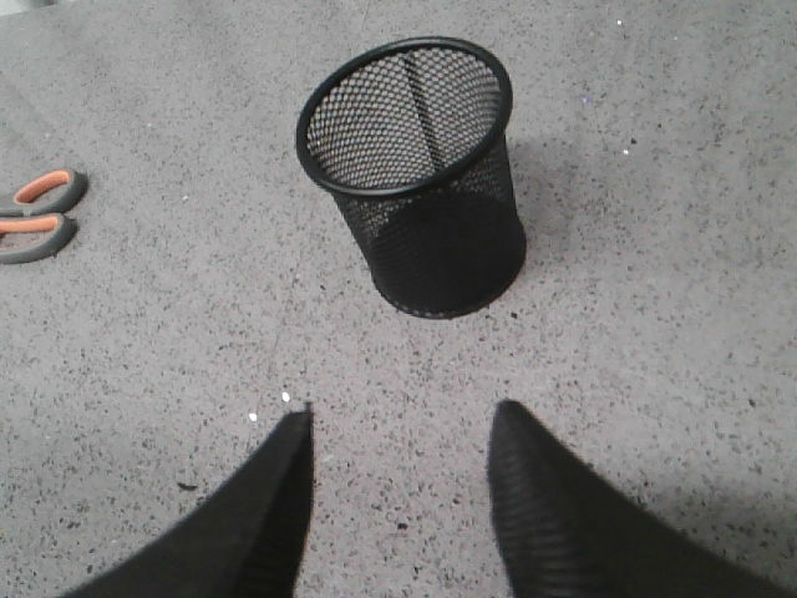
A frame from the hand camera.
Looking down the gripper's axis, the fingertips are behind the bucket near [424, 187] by 11.8 cm.
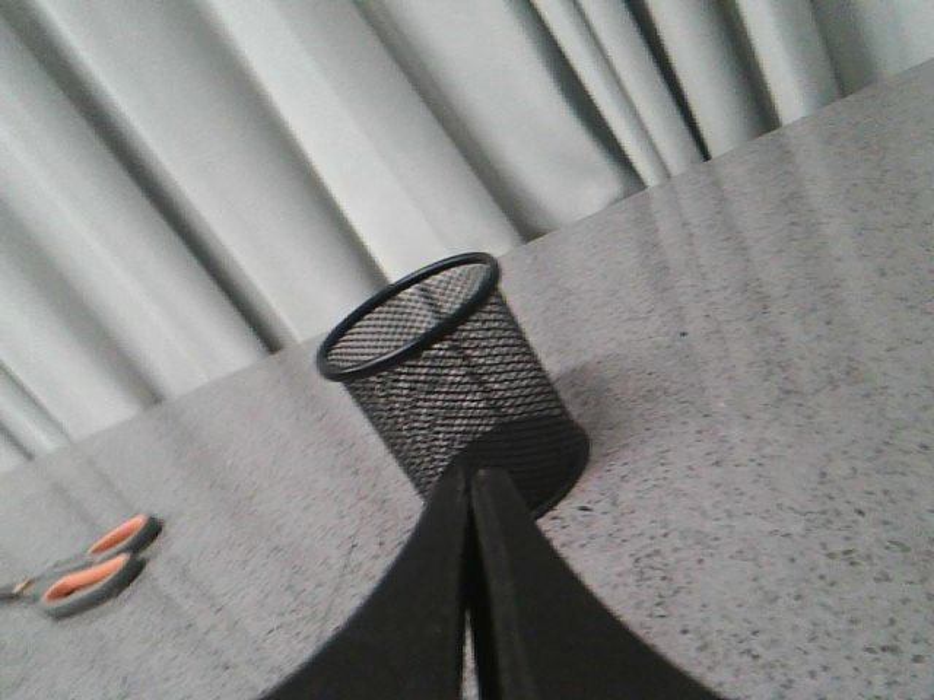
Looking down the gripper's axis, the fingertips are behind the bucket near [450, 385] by 15.0 cm.
